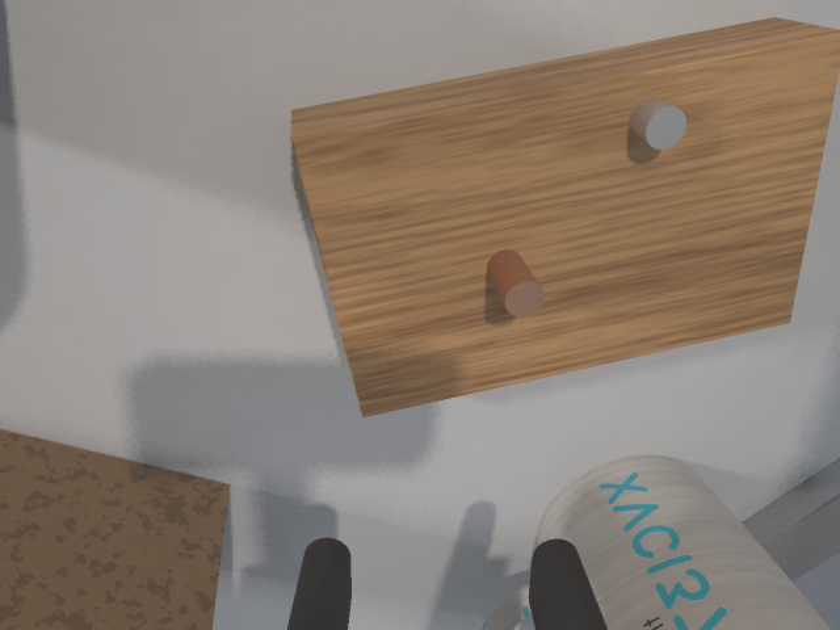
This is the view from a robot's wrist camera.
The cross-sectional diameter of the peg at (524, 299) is 0.9 centimetres.
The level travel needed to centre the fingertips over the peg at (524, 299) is 6.7 centimetres.
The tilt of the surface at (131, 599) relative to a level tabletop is 90°.
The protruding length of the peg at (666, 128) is 0.8 centimetres.
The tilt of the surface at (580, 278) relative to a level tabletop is 0°.
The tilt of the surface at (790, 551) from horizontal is 0°.
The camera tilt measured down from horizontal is 57°.
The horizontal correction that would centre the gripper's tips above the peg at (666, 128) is 11.0 centimetres.
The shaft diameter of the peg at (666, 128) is 0.9 centimetres.
